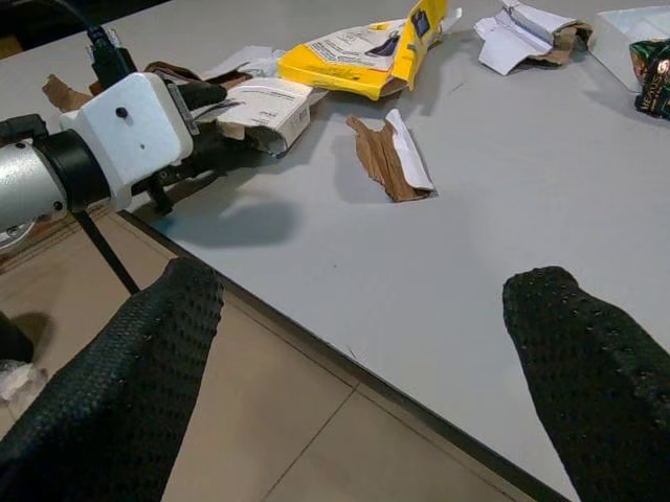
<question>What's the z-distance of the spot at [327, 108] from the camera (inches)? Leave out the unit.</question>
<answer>15.0</answer>
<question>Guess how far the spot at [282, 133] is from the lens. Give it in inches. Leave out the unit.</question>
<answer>12.0</answer>
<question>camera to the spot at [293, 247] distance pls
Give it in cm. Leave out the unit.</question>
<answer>25.3</answer>
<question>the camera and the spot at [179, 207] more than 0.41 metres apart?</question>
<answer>Nope</answer>
